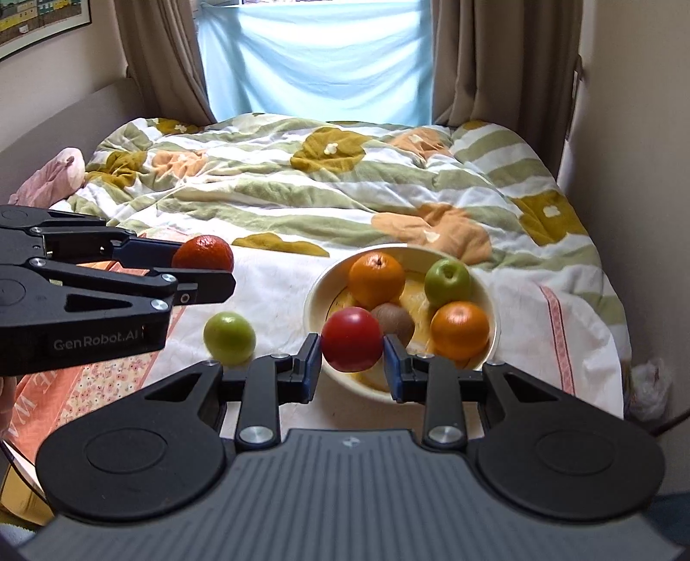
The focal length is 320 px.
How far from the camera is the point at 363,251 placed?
1.243ft

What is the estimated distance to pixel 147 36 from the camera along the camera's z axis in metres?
1.036

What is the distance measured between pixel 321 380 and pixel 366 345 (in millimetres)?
184

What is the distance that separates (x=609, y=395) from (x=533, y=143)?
125.8cm

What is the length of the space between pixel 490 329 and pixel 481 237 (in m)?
0.444

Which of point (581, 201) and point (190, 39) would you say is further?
point (190, 39)

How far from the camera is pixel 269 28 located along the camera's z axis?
1.185 meters

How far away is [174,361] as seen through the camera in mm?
312

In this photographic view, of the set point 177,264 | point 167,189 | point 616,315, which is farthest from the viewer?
point 167,189

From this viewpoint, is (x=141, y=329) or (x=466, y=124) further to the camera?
(x=466, y=124)

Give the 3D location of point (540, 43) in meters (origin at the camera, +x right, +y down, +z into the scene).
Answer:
(0.743, -0.869, 0.851)

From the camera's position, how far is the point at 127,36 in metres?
1.031

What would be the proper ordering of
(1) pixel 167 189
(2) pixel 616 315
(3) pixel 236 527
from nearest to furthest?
(3) pixel 236 527
(2) pixel 616 315
(1) pixel 167 189

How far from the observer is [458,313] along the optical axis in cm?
28.8

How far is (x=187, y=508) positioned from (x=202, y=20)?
6.096ft

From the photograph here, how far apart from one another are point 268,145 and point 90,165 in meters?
0.806

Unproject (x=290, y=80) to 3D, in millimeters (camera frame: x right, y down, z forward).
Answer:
(-287, -910, 1363)

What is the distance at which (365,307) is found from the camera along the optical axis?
34.2 centimetres

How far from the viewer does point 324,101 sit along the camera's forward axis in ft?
4.610

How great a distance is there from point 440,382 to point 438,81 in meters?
1.312

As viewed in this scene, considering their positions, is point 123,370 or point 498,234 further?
point 498,234

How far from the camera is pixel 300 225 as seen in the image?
2.502 feet

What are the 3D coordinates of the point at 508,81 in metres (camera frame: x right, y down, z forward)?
(0.597, -0.694, 0.946)
